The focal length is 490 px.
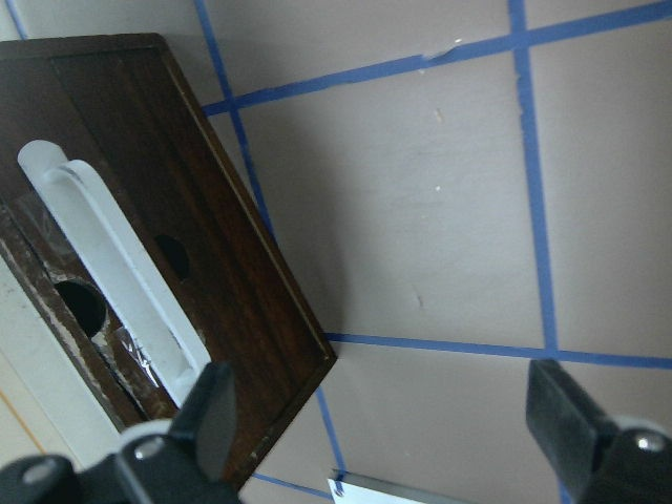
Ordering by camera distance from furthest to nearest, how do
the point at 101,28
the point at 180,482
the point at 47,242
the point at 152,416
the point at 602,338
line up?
the point at 101,28 > the point at 602,338 > the point at 152,416 > the point at 47,242 > the point at 180,482

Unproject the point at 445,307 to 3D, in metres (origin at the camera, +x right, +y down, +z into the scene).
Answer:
(0.085, 0.048, 0.414)

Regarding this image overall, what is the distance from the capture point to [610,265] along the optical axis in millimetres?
340

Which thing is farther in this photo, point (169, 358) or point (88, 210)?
point (169, 358)

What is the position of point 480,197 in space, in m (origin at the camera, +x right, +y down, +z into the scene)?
(0.099, -0.038, 0.360)

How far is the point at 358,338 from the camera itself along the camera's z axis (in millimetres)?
473

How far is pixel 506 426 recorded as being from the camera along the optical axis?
0.440 meters

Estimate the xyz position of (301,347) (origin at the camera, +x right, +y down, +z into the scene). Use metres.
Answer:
(-0.040, 0.090, 0.454)

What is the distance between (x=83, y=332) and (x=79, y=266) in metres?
0.042

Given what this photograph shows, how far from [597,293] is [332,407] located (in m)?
0.301

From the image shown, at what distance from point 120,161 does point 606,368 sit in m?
0.393

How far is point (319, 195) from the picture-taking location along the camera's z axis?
0.421 metres

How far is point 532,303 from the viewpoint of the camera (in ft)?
1.239

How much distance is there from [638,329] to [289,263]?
292mm

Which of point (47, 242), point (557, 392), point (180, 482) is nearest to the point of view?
point (180, 482)

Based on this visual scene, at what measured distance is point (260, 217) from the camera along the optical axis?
455mm

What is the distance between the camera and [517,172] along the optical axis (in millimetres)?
341

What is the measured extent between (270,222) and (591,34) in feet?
0.953

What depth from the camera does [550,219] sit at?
1.131 feet

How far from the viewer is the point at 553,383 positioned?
0.395 feet

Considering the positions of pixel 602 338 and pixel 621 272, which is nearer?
pixel 621 272

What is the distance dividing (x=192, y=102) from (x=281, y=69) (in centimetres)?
9.2

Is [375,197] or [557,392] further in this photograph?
[375,197]
